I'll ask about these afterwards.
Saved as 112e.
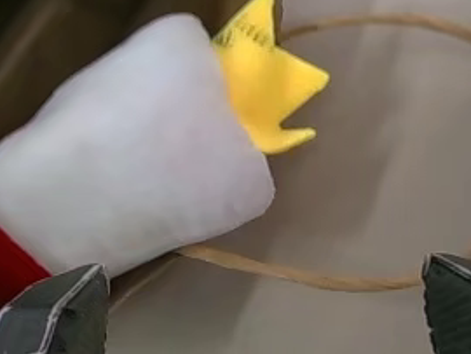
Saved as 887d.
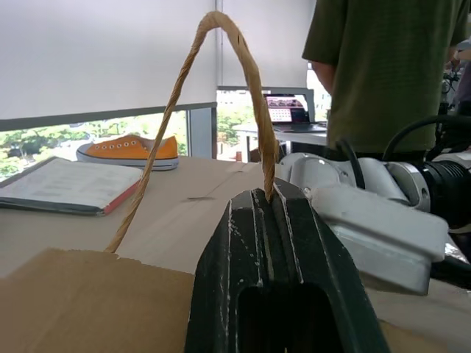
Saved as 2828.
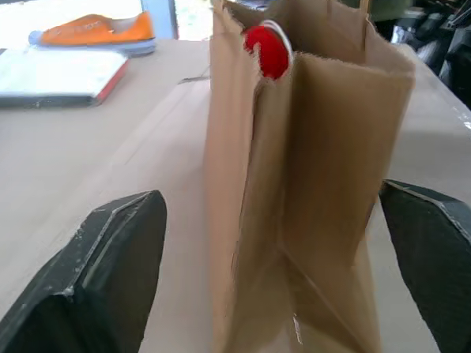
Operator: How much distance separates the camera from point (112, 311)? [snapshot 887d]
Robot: 8.0 centimeters
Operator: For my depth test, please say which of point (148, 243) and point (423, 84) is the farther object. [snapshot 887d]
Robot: point (423, 84)
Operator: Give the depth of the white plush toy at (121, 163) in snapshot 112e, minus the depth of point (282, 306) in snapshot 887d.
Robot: 13.2 centimeters
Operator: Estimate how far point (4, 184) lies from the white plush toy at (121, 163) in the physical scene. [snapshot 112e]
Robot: 3.9 centimeters
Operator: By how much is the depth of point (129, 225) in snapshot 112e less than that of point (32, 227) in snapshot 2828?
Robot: 5.1 centimeters
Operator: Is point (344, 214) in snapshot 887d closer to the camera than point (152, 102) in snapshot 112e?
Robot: yep
